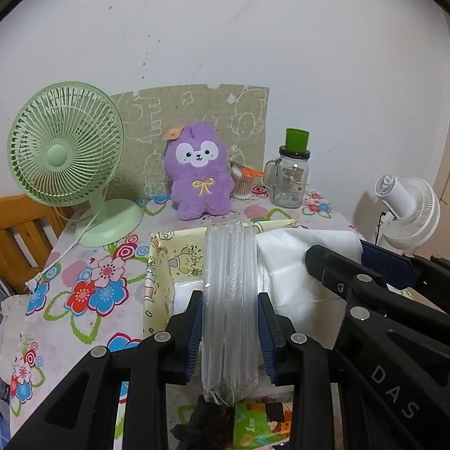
Input: If the aim is to nudge the green desk fan so it ends up nearer the purple plush toy, should the gripper contact the green desk fan on its right or left side from the camera's perspective?
Output: Left.
Input: Splitting the picture with one vertical line so the purple plush toy and the green desk fan land on different sides, which side gets the purple plush toy: right or left?
Output: Right.
Input: With only the camera's flash as light, would the purple plush toy receive more flash light than the green desk fan?
Output: No.
Input: If they were exactly equal in size, which would fill less of the frame: the green desk fan or the purple plush toy?
Output: The purple plush toy.
